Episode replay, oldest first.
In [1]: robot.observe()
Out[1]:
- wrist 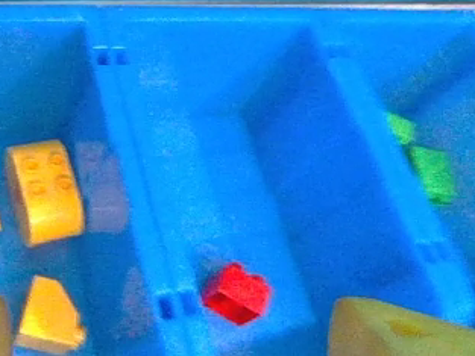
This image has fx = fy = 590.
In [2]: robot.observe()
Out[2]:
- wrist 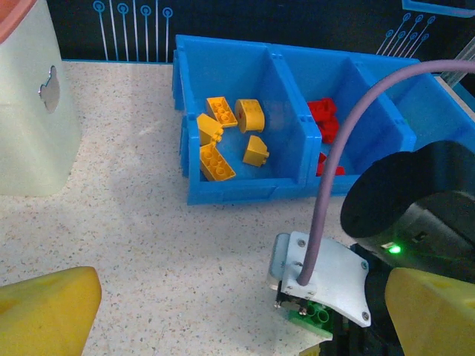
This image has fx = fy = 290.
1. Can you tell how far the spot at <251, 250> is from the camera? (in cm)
From where the picture was taken, the spot at <251, 250> is about 37.1 centimetres away.
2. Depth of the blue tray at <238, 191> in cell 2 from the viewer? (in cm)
The distance from the camera to the blue tray at <238, 191> in cell 2 is 35.6 centimetres.
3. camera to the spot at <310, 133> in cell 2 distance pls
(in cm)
The z-distance from the camera to the spot at <310, 133> in cell 2 is 35.1 centimetres.
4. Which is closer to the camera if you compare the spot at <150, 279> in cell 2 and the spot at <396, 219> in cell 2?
For the spot at <150, 279> in cell 2 versus the spot at <396, 219> in cell 2, closer to the camera is the spot at <396, 219> in cell 2.
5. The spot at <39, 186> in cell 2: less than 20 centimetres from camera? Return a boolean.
false
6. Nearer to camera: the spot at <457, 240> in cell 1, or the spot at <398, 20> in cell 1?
Out of the spot at <457, 240> in cell 1 and the spot at <398, 20> in cell 1, closest to the camera is the spot at <398, 20> in cell 1.
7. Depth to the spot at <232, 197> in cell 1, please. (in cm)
From where the picture was taken, the spot at <232, 197> in cell 1 is about 43.2 centimetres away.
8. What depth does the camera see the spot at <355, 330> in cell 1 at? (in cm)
The estimated depth of the spot at <355, 330> in cell 1 from the camera is 8.7 centimetres.
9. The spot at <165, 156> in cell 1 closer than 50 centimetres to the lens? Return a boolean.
true
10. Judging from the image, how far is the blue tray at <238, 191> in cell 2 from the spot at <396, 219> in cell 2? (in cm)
Straight-line distance, the blue tray at <238, 191> in cell 2 to the spot at <396, 219> in cell 2: 23.1 centimetres.
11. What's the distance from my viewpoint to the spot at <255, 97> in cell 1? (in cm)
The picture puts the spot at <255, 97> in cell 1 at a depth of 44.2 centimetres.
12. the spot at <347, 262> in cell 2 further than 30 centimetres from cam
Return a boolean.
false
